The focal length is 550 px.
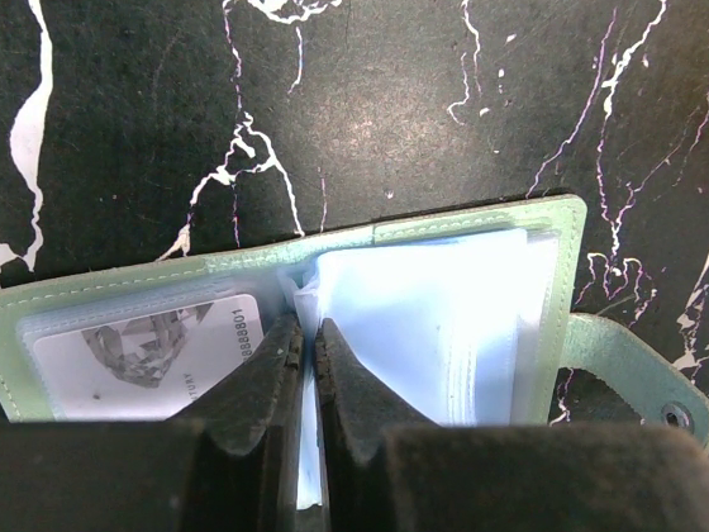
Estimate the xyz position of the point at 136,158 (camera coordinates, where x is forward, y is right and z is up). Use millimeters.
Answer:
(118, -48, 24)

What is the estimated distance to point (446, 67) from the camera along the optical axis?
12.4 centimetres

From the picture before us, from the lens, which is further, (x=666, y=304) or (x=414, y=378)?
(x=666, y=304)

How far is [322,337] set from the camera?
0.419 feet

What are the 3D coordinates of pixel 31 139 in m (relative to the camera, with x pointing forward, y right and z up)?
(0.110, -0.068, 0.027)

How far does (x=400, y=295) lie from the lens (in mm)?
146

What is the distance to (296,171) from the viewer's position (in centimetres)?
12.9

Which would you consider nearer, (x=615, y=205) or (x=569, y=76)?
(x=569, y=76)

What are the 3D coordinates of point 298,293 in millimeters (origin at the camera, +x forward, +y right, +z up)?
(137, -14, -7)

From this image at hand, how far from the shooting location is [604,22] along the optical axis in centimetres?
12.8

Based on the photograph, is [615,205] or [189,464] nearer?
[189,464]

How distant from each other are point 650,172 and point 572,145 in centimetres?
2.7

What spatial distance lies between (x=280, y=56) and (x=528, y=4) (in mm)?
56

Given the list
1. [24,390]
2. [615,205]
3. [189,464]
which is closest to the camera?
[189,464]

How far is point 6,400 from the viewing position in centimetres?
13.6

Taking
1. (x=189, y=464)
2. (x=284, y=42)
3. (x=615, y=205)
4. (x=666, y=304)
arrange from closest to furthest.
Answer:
(x=189, y=464) → (x=284, y=42) → (x=615, y=205) → (x=666, y=304)

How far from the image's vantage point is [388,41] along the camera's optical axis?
0.388 feet

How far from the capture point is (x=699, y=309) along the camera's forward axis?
0.616 feet

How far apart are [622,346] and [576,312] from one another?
16 mm

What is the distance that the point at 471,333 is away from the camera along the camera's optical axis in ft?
0.522

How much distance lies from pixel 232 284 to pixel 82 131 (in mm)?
49

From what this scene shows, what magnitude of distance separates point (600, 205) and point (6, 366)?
163 millimetres

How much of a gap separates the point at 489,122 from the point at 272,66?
0.176 feet
